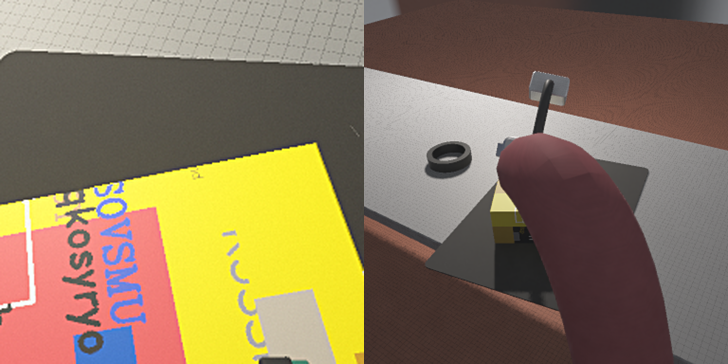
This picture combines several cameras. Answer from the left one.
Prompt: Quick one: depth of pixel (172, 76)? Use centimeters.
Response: 33.8 centimeters.

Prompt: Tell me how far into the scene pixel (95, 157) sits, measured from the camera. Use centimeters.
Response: 31.2 centimeters.

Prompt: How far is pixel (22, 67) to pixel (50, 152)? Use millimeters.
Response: 66 millimeters.

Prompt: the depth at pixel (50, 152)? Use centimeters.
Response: 31.5 centimeters.

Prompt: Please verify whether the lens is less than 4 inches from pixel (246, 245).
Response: Nope.

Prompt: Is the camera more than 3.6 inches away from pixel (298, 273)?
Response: Yep.

